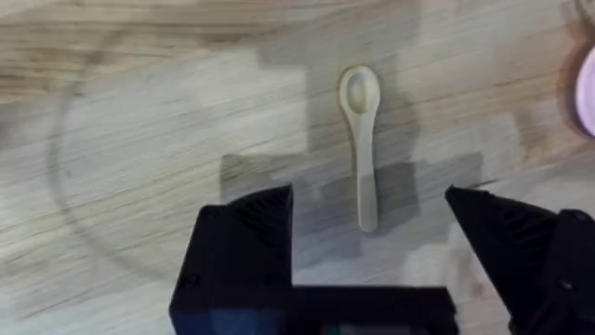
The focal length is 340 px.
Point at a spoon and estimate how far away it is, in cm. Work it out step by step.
Pixel: (358, 87)
Endpoints: (359, 66), (359, 225)
Size in pixels = 225 - 66 = 159 px
Actual size ≈ 10.7 cm
Distance = focal length × actual size / size in pixels = 340 × 10.7 / 159 = 22.9 cm
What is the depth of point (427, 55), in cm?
22.0
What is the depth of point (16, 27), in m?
0.197
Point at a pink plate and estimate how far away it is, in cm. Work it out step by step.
Pixel: (586, 84)
Endpoints: (585, 60), (585, 128)
Size in pixels = 128 - 60 = 68 px
Actual size ≈ 4.5 cm
Distance = focal length × actual size / size in pixels = 340 × 4.5 / 68 = 22.5 cm
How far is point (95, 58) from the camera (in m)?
0.204
